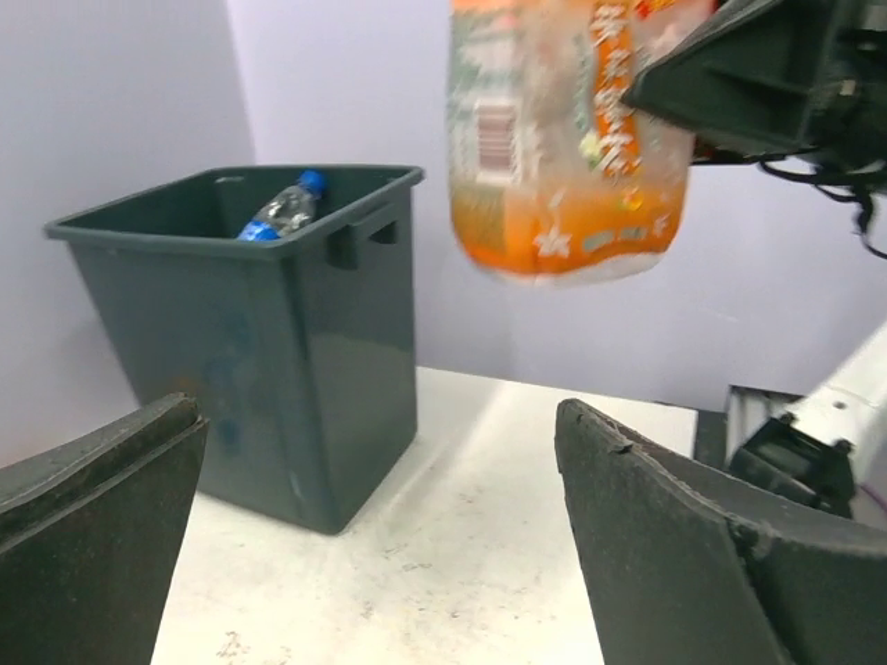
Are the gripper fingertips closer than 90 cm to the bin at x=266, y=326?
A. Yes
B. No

A

